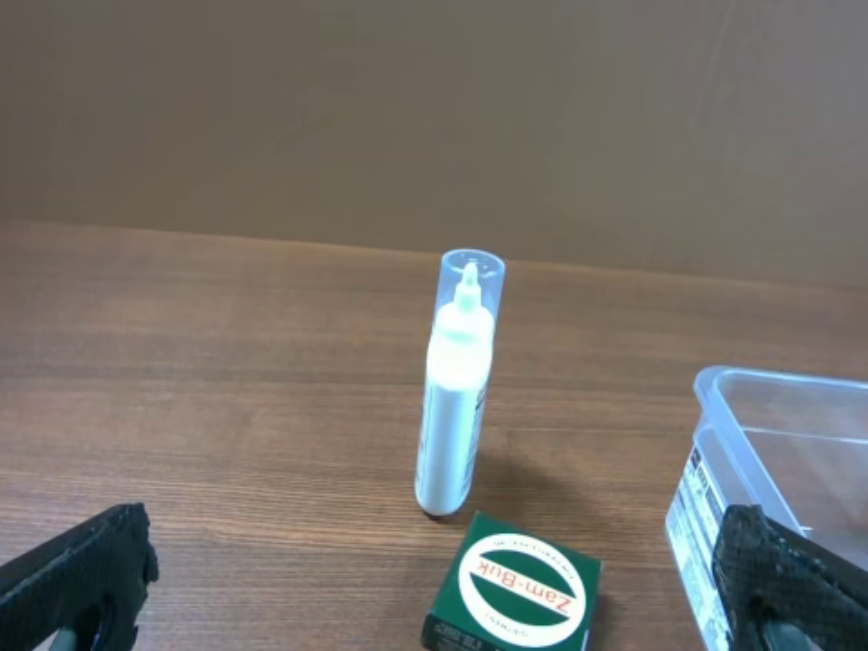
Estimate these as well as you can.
If something struck the container near 820,449 on its left as seen in the photo, would the container near 820,449 move toward the middle or the edge of the frame?
the edge
Suppose a fan blew on the container near 820,449 from the side that faces away from the centre of the picture. Which way would it get pushed, left or right?
left
